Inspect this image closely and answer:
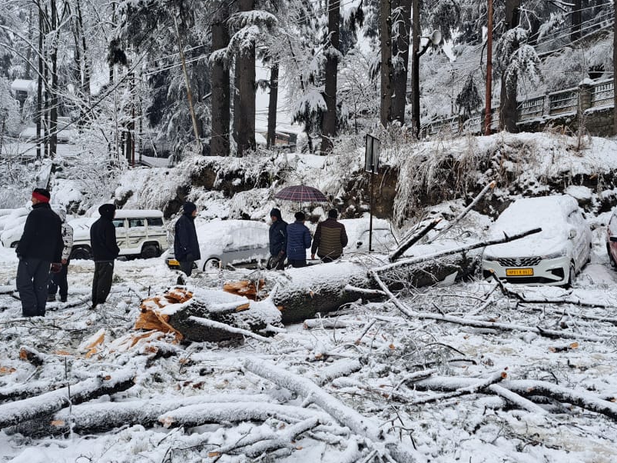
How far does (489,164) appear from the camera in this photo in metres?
12.8

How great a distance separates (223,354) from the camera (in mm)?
4776

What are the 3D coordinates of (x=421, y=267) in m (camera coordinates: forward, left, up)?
(6.61, -1.55, -0.48)

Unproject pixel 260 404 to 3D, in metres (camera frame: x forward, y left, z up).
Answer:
(3.19, 0.31, -1.11)

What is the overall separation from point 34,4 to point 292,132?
92.6 feet

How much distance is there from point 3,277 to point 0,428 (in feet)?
31.2

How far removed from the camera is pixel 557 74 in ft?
75.6

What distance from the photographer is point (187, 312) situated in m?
4.77

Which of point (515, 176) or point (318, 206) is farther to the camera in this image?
point (318, 206)

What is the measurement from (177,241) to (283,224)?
203 centimetres

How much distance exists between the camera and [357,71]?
2592cm

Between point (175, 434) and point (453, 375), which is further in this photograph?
point (453, 375)

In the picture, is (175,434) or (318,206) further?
(318,206)

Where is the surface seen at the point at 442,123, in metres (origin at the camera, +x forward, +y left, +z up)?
(17.06, -4.85, 3.89)

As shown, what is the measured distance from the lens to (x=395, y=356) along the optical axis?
439cm

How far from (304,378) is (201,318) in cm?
168

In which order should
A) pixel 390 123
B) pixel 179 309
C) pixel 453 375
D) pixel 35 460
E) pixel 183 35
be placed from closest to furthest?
pixel 35 460 → pixel 453 375 → pixel 179 309 → pixel 390 123 → pixel 183 35

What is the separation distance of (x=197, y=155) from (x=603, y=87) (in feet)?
47.5

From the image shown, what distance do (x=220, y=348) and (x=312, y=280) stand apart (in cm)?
143

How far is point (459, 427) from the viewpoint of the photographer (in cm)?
316

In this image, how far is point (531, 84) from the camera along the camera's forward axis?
14655mm

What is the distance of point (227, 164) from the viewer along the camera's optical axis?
17945 millimetres

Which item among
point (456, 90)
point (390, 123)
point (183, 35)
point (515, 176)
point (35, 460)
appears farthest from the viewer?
point (456, 90)
